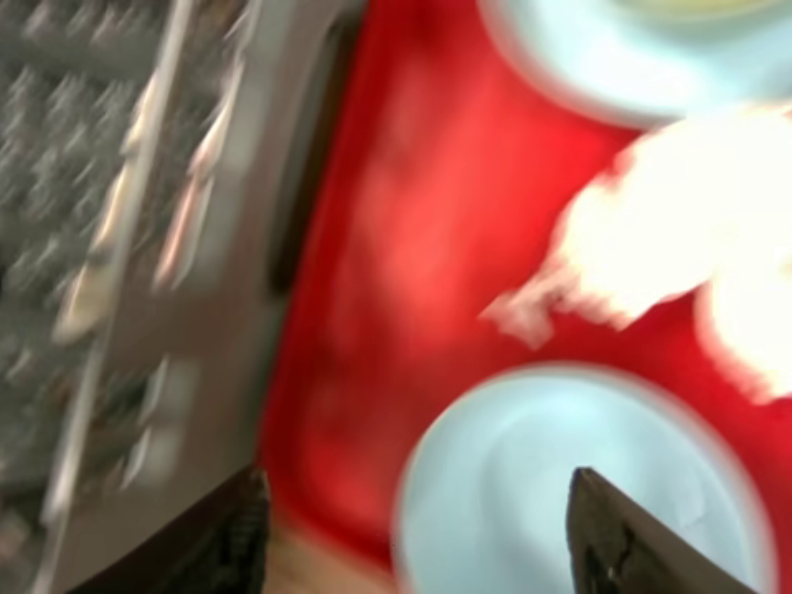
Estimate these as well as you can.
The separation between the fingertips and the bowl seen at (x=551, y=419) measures 139 millimetres.
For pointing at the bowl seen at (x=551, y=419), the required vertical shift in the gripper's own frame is down.
